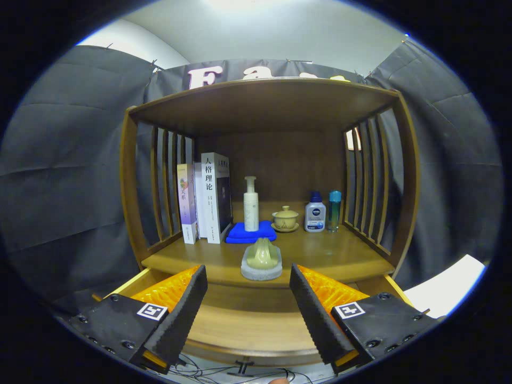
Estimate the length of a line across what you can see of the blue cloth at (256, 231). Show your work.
Actual size: about 12.3 cm
Opposite edges: (228, 234), (274, 230)
Size in the image = sqrt((274 - 228)^2 + (234 - 230)^2) = 46 px
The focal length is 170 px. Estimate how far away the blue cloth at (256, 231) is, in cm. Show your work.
Depth = focal length * actual size / size in the image = 170 * 12.3 / 46 = 45.5 cm
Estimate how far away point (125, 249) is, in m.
0.726
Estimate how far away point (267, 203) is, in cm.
60.0
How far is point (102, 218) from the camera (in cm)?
62.2
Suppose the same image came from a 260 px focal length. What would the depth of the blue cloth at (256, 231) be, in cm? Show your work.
Depth = focal length * actual size / size in the image = 260 * 12.3 / 46 = 69.5 cm
